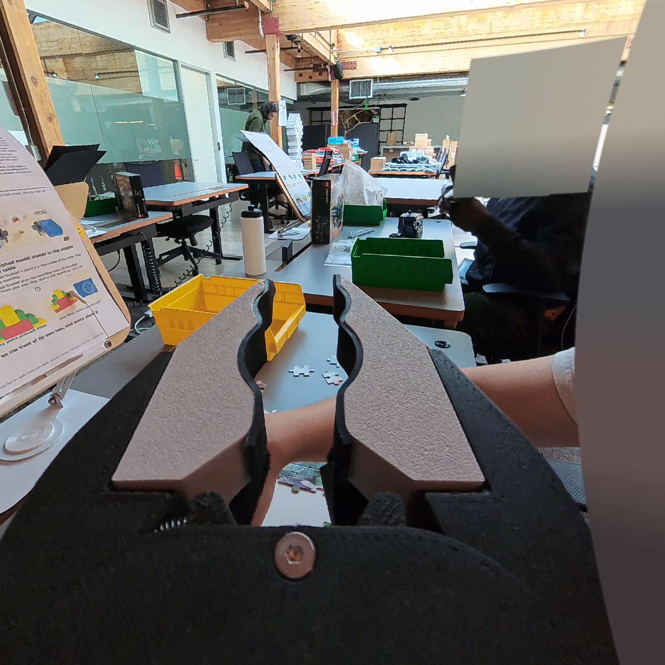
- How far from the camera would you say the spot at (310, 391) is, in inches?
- 25.4 in.
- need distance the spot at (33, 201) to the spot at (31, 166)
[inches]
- 2.2 in.
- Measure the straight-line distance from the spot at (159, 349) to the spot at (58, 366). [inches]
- 12.1 in.
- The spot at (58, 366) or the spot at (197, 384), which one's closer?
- The spot at (197, 384).
